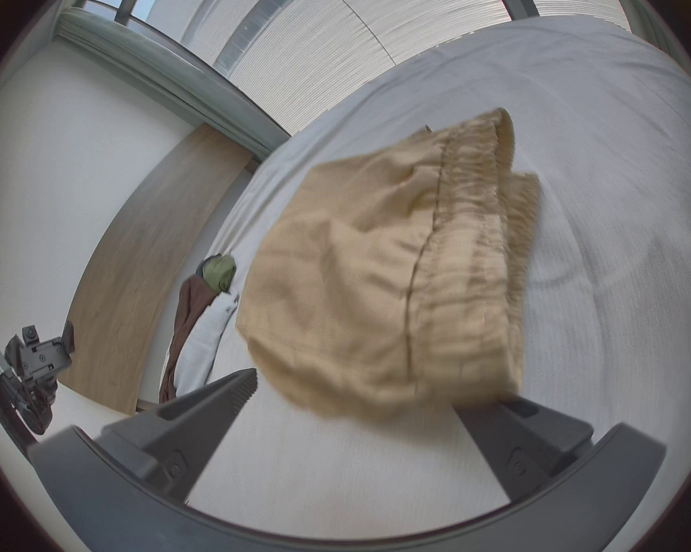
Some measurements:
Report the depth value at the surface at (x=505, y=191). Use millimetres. 77 millimetres
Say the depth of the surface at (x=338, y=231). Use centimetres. 11.7 centimetres
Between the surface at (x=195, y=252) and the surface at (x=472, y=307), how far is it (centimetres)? 105.9 centimetres
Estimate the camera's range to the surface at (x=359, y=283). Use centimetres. 8.9 centimetres
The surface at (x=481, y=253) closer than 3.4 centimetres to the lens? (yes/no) no
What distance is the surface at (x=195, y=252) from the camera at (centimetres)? 79.7 centimetres
